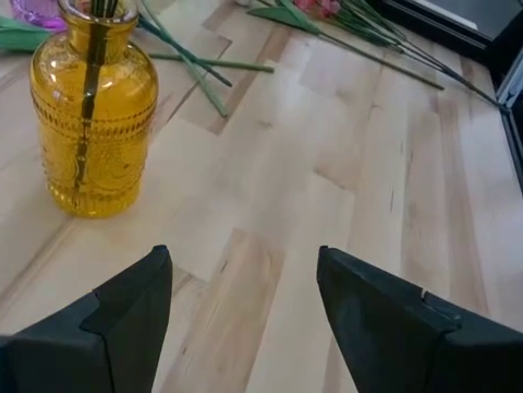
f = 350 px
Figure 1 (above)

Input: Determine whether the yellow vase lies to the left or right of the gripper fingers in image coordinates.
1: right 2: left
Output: 2: left
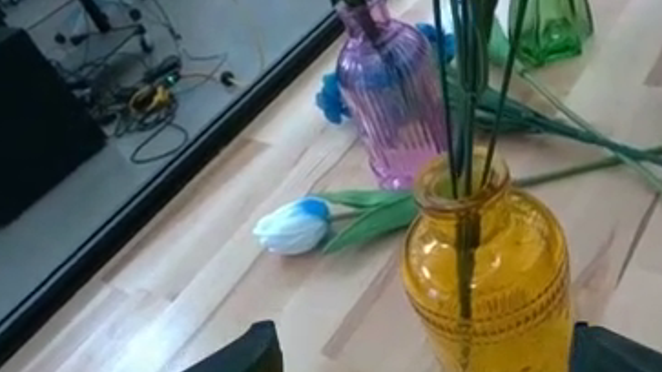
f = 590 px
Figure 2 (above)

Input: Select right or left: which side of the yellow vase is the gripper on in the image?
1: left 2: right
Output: 1: left
